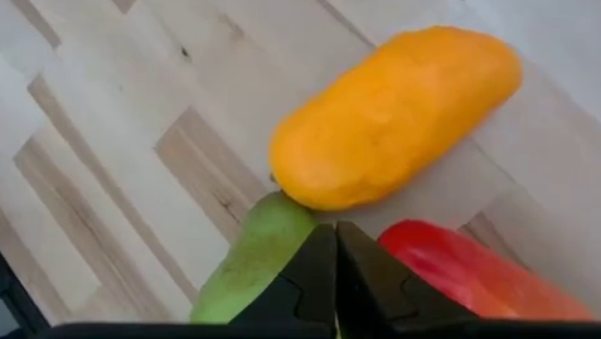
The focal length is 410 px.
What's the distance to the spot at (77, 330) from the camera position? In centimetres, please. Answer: The camera is 3.4 centimetres from the spot at (77, 330).
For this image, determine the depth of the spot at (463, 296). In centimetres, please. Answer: Around 14.9 centimetres.
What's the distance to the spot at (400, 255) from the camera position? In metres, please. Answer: 0.167 metres.
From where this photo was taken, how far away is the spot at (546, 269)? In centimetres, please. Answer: Its depth is about 19.0 centimetres.
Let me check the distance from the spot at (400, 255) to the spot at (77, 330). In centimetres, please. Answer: 14.7 centimetres or so.
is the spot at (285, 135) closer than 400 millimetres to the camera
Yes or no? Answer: yes
